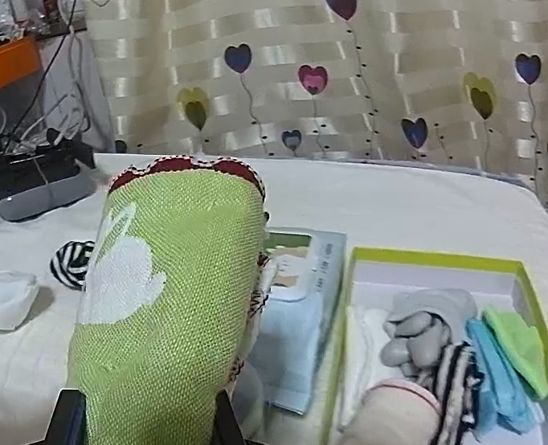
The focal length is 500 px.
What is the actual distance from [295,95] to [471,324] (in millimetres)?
555

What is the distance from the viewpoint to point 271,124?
0.805 metres

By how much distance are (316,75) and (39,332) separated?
23.13 inches

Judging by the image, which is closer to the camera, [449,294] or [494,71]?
[449,294]

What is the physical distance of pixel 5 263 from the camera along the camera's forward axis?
1.561 ft

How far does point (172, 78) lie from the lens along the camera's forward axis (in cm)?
77.5

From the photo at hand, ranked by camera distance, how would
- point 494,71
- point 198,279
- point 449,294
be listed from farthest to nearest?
point 494,71
point 449,294
point 198,279

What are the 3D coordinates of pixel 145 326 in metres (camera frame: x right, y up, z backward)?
(-0.029, -0.024, -0.109)

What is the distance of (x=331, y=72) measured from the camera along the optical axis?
0.783 metres

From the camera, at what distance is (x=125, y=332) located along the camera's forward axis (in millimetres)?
110

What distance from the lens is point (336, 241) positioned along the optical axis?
38.1cm

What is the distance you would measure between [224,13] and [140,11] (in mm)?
129

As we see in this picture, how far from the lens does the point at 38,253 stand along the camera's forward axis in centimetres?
49.0

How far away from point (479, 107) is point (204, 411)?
2.568 feet

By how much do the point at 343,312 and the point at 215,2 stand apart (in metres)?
0.562

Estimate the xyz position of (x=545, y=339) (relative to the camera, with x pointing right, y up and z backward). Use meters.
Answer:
(0.198, -0.072, -0.306)

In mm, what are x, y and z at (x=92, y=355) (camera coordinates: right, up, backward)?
(-43, -32, -110)

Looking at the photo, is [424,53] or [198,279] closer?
[198,279]

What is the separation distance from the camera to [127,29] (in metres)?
0.700

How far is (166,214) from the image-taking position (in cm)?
13.0

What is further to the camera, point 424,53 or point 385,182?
point 424,53

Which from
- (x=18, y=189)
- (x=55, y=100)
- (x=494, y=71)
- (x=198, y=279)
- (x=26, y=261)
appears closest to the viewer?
(x=198, y=279)

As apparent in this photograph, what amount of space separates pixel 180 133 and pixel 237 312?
0.721 meters
